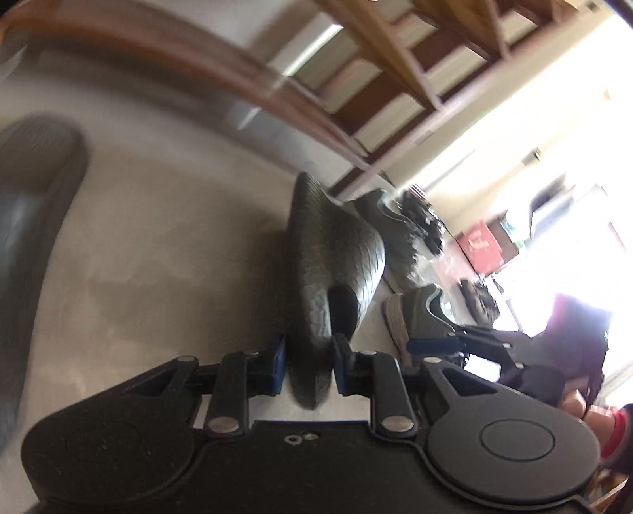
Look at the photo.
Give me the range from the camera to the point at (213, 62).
Approx. 26.8 centimetres.

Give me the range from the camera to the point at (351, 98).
Approx. 57.9 centimetres.

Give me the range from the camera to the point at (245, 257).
Approx. 29.1 centimetres.

